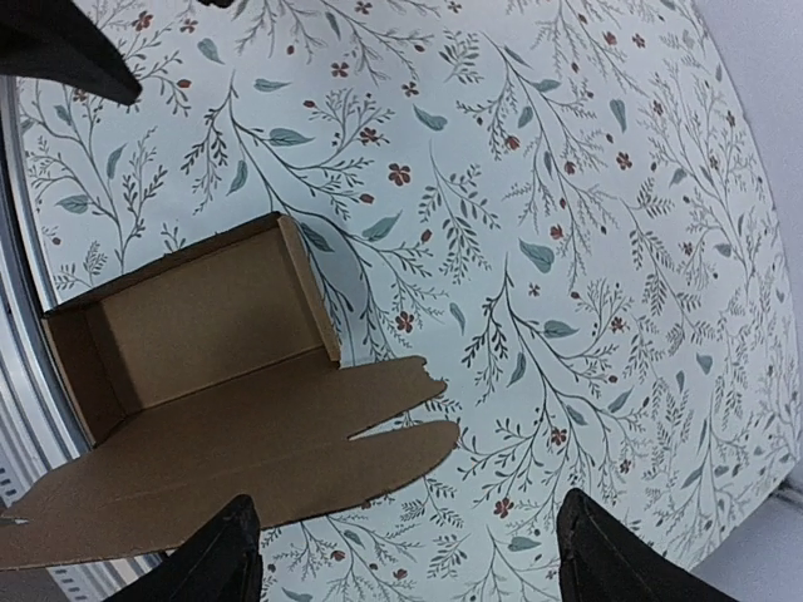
whats the distance to the cardboard at pixel (230, 356) from the gripper fingers
Reply in plain English. The cardboard at pixel (230, 356) sits 22.3 cm from the gripper's fingertips.
